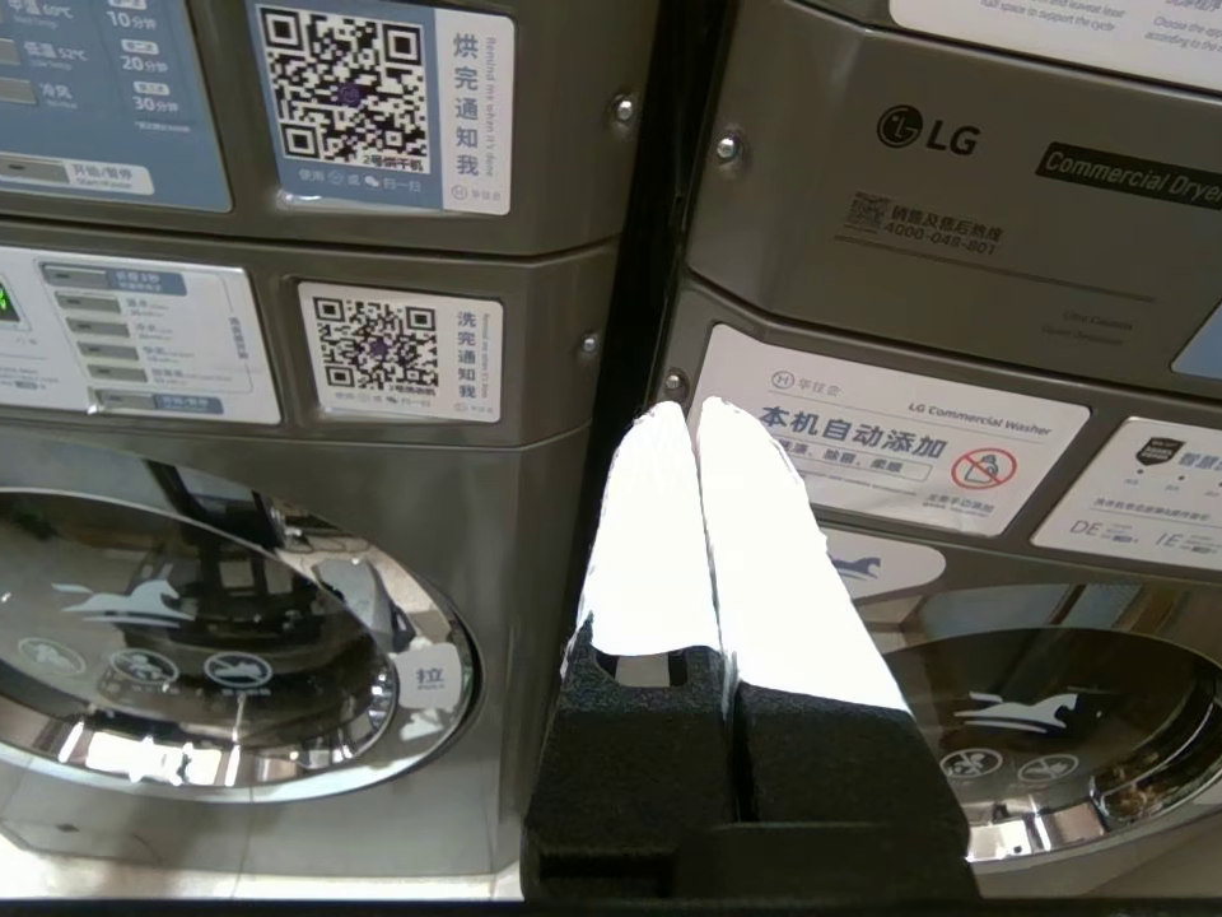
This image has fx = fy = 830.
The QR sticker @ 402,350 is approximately 102mm in width.
